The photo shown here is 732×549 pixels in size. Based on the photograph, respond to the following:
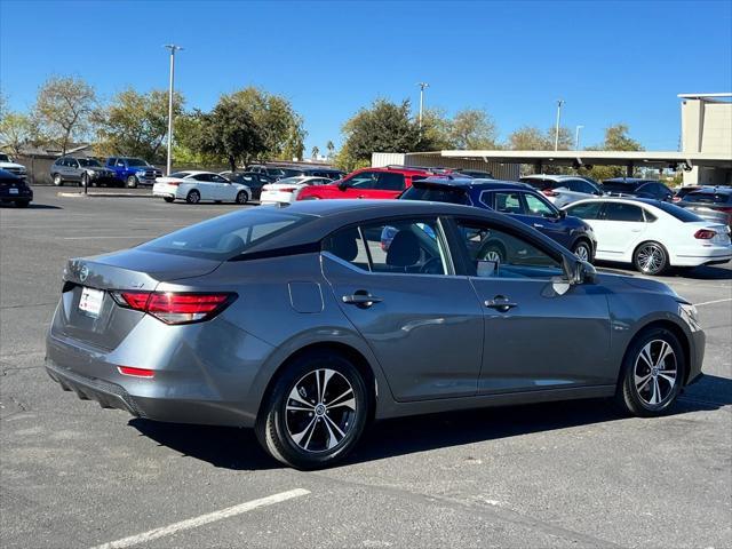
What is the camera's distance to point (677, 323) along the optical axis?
251 inches

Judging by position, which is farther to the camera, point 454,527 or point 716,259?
point 716,259

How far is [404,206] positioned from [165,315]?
183 centimetres

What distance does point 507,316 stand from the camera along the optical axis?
18.1 ft

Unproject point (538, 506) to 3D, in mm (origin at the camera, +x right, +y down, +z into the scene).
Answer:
(952, 1281, 4539)

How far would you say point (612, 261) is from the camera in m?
18.3

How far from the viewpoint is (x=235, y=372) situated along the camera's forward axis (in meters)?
4.57

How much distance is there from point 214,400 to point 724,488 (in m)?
3.11

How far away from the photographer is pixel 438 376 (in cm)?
529

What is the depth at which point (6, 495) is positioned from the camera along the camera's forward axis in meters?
4.48

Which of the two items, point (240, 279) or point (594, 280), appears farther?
point (594, 280)

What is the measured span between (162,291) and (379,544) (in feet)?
5.84

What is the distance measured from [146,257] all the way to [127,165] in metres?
50.6

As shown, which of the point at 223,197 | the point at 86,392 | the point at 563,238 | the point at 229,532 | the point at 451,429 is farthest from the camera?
the point at 223,197

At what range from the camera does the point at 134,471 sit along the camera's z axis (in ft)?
16.0

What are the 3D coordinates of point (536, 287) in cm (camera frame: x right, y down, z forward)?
(120, 9, 575)

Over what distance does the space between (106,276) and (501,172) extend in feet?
174

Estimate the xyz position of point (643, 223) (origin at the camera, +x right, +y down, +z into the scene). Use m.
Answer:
(5.87, -1.08, 17.38)

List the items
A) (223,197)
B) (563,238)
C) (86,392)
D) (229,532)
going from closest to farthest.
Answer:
(229,532) → (86,392) → (563,238) → (223,197)

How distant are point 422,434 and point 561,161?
50.0 metres

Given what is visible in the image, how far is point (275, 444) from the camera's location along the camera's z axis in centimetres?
480

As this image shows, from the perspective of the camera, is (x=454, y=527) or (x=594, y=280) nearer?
(x=454, y=527)

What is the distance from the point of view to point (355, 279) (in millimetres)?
5012
